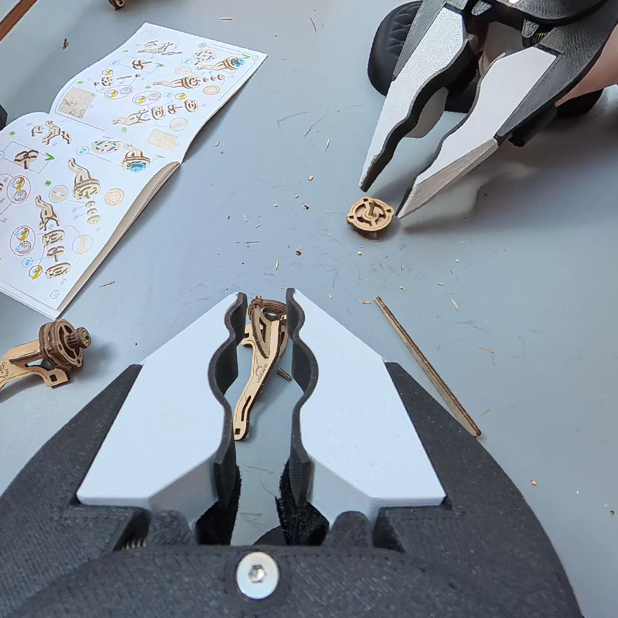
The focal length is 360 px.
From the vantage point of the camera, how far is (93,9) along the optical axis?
14.80 inches

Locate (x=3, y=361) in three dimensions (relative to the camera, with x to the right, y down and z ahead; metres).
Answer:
(-0.179, 0.032, 0.186)

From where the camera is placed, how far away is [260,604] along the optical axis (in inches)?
1.77

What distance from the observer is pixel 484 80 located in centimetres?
21.6

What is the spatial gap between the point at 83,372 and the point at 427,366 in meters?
0.207

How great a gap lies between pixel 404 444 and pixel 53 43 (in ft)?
1.610

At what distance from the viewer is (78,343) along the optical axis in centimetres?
19.2

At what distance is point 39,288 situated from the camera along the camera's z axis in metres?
0.223

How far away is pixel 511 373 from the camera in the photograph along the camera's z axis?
221mm

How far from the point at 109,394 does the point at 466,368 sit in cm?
19.8

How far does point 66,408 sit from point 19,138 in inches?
8.89

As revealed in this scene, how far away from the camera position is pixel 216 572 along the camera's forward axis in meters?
0.047

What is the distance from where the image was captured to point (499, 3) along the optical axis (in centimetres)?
21.0

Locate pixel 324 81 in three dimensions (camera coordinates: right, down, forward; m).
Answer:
(0.010, -0.200, 0.334)

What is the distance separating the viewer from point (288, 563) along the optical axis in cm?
4.9

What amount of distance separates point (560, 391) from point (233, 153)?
0.906ft

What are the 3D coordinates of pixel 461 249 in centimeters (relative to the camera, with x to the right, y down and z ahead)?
(10.0, -3.8, 25.9)
